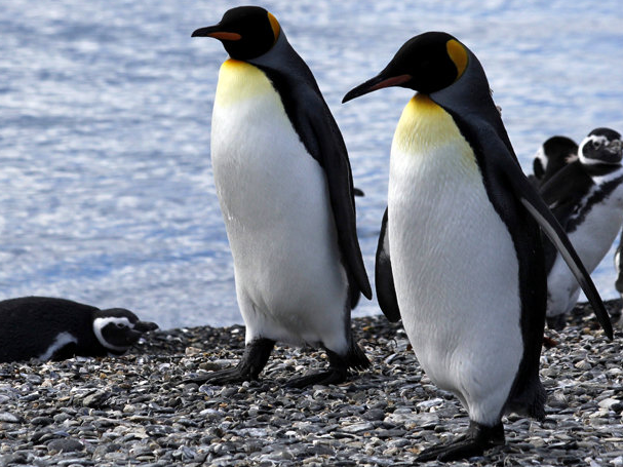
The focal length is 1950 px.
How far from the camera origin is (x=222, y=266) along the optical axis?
719 inches

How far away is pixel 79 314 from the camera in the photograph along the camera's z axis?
1069 centimetres

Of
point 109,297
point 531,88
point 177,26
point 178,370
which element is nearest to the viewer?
point 178,370

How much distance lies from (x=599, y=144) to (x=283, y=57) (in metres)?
5.04

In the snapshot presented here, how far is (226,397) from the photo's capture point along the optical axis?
781 centimetres

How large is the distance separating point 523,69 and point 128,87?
33.8ft

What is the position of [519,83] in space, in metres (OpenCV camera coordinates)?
(4.53, -3.26, 42.37)

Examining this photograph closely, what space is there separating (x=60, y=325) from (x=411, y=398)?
3.31 meters

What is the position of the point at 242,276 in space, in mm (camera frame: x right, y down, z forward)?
(-290, 182, 8221)

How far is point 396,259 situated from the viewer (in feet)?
21.0

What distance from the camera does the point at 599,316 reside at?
5.95m

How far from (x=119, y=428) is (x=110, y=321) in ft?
12.0

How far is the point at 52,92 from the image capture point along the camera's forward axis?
3733cm

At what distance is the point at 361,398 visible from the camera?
764cm

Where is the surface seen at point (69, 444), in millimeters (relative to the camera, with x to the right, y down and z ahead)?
(-802, 700, 6460)

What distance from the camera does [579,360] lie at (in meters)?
8.71

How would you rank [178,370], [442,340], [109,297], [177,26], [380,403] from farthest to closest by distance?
1. [177,26]
2. [109,297]
3. [178,370]
4. [380,403]
5. [442,340]

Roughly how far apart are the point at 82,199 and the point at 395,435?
623 inches

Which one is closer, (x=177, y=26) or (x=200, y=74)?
(x=200, y=74)

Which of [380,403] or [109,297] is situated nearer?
[380,403]

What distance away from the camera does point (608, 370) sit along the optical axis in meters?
8.28

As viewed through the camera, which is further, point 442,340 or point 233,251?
point 233,251

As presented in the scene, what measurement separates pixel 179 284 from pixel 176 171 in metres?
9.22
